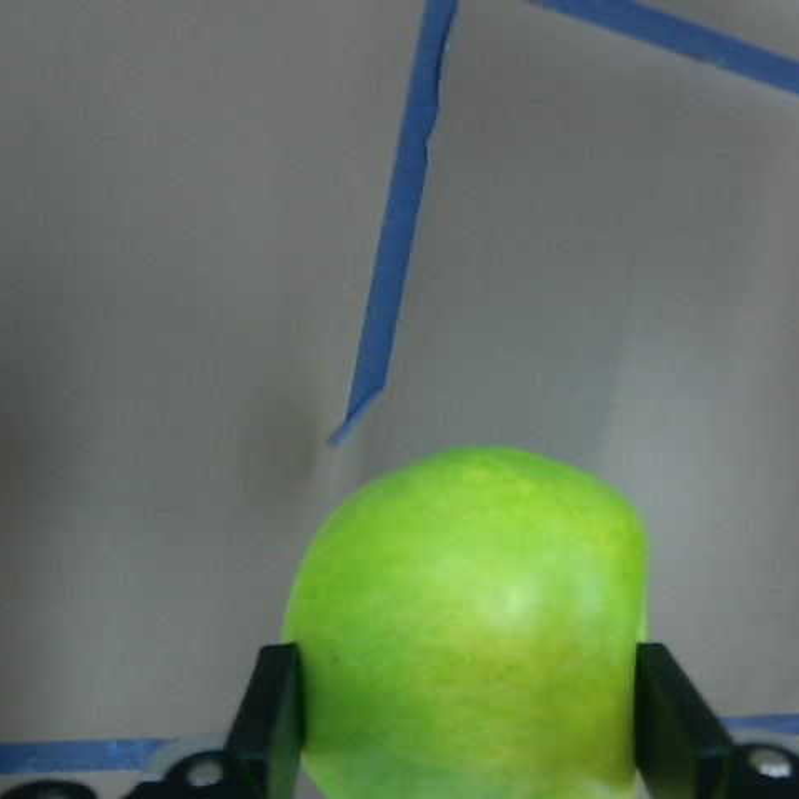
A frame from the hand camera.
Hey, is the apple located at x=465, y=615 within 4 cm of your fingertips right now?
yes
